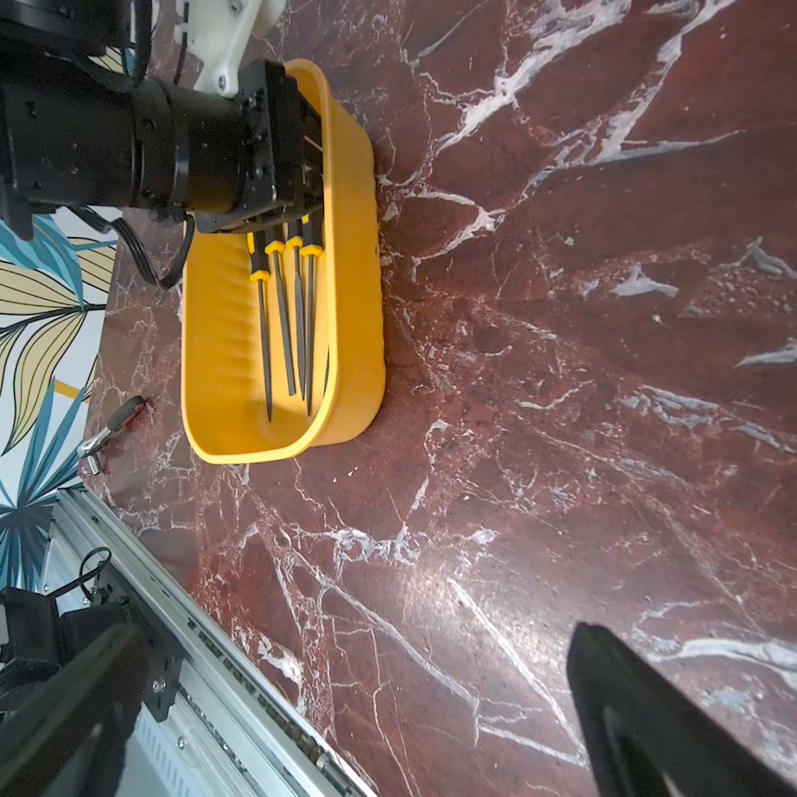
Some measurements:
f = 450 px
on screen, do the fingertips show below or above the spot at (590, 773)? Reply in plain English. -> The fingertips appear above the spot at (590, 773) in the picture.
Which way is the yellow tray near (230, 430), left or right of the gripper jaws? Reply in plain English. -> From the hand's current position, the yellow tray is to the left.
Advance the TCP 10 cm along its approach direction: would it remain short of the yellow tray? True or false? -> true
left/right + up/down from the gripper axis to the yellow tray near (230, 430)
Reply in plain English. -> The alignment correction needed for the yellow tray near (230, 430) in gripper coordinates is 10.2 cm to the left and 9.7 cm down.
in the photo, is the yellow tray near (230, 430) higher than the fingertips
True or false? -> True.
